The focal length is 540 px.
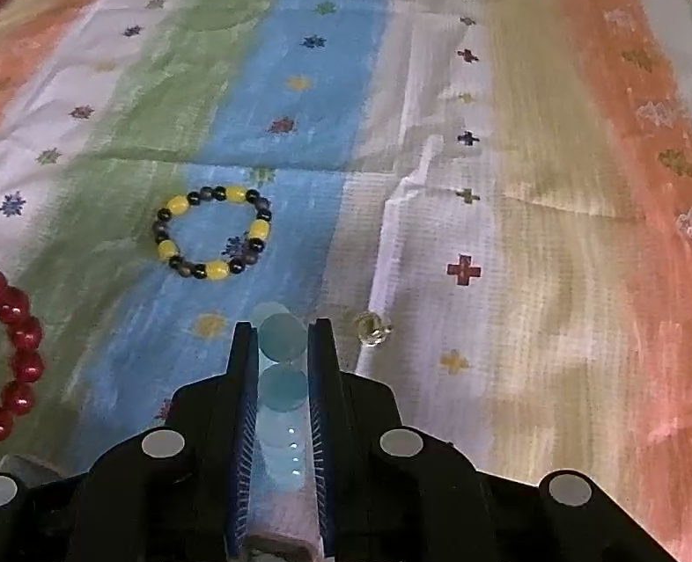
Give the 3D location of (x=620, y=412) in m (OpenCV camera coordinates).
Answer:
(0.157, 0.079, 0.275)

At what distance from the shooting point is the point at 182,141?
0.397 metres

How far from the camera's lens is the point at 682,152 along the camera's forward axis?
1.278 feet

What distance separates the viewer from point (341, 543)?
72mm

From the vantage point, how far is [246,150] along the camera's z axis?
15.29 inches

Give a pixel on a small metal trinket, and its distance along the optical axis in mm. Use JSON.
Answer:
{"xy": [371, 329], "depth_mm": 306}

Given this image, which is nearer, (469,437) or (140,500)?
(140,500)

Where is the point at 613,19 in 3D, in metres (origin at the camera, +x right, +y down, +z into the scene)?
(0.308, -0.278, 0.501)

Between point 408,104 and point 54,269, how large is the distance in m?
0.294

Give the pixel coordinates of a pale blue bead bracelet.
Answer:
[283, 393]

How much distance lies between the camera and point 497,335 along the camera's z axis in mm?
302

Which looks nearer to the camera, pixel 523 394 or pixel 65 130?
pixel 523 394

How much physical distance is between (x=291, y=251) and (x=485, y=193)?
136 millimetres

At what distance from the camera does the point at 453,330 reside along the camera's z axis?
30.5 centimetres

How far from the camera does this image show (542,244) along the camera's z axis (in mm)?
332

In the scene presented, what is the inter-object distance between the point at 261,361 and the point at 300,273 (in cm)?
20.9

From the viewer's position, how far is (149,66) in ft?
1.473

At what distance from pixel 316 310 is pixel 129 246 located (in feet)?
0.447

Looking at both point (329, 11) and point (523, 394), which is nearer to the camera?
point (523, 394)
